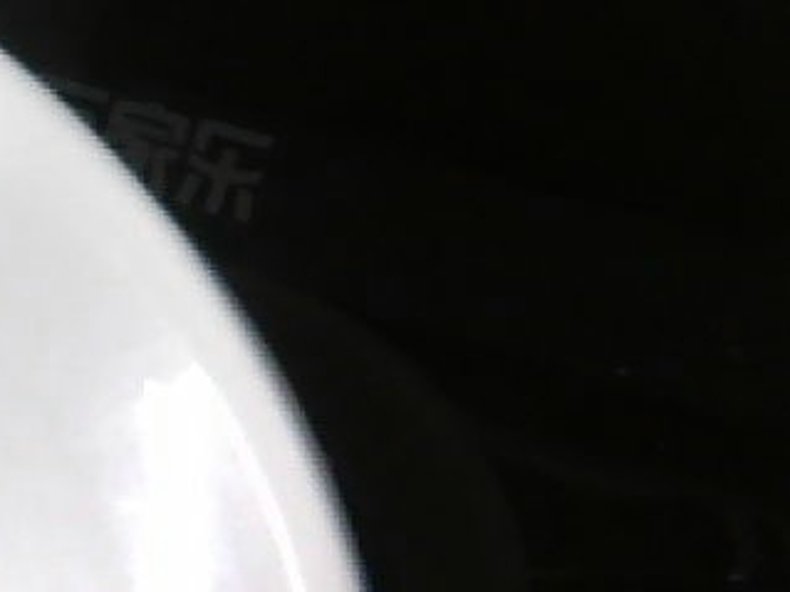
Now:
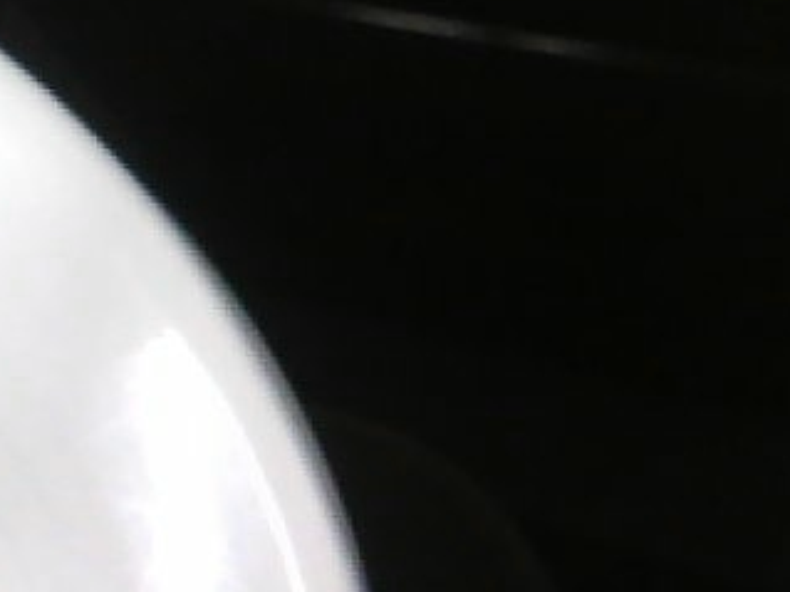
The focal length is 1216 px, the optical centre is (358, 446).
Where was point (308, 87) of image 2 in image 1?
out of view
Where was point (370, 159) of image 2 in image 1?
out of view
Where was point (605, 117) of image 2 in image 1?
out of view
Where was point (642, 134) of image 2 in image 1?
out of view
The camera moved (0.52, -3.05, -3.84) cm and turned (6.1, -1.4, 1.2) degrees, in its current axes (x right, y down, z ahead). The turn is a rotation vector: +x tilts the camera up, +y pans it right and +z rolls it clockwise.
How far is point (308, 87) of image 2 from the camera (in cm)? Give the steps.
In image 1: out of view, so can't triangulate
Depth: about 25.2 cm
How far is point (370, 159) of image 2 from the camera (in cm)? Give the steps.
In image 1: out of view, so can't triangulate
Depth: about 24.5 cm
